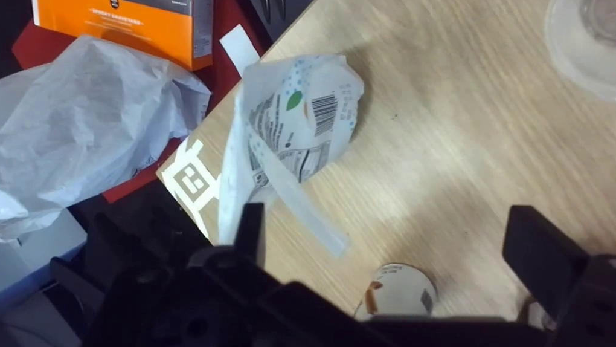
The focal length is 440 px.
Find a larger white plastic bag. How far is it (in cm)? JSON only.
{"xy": [76, 139], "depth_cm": 61.7}
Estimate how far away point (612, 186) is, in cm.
33.9
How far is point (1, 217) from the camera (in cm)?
60.4
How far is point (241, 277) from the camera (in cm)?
10.9
